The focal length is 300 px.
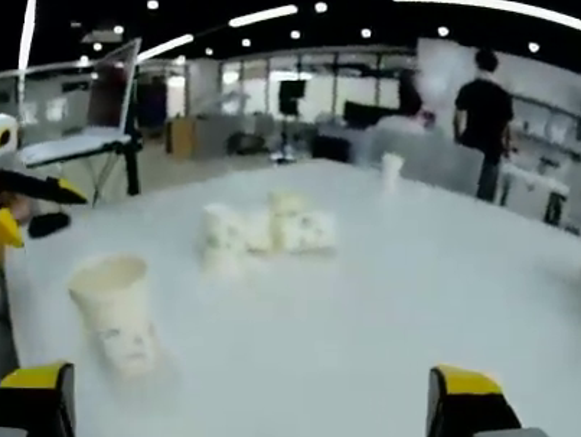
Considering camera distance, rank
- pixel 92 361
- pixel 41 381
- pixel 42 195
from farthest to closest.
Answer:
pixel 42 195 > pixel 92 361 > pixel 41 381

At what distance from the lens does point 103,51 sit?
177.47 inches

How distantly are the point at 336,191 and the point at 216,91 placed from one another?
517.9cm

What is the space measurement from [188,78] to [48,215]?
554.3cm

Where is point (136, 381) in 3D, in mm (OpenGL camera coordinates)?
(-128, -139, -209)

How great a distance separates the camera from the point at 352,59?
4944mm

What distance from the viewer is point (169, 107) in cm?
515.4

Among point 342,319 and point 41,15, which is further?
point 41,15

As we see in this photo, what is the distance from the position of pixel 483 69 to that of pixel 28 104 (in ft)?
21.262

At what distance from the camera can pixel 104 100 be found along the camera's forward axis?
2.187 ft

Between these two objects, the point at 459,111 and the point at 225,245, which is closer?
the point at 225,245

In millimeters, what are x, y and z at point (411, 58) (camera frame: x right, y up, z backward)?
(2110, 2673, -4357)

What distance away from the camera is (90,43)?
424.5 cm

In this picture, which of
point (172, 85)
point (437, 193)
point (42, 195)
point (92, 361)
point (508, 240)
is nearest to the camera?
point (92, 361)

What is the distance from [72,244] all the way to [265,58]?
5766 millimetres

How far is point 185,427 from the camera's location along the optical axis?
0.177 m

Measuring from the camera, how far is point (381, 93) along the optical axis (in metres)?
4.853

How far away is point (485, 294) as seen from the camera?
381mm

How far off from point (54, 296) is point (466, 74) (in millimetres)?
5181

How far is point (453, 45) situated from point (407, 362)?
5.222 meters

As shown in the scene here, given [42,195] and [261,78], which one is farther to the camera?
[261,78]

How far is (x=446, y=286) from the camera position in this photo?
0.403 m

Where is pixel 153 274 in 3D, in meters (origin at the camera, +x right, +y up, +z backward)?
(-0.182, -0.075, -0.374)
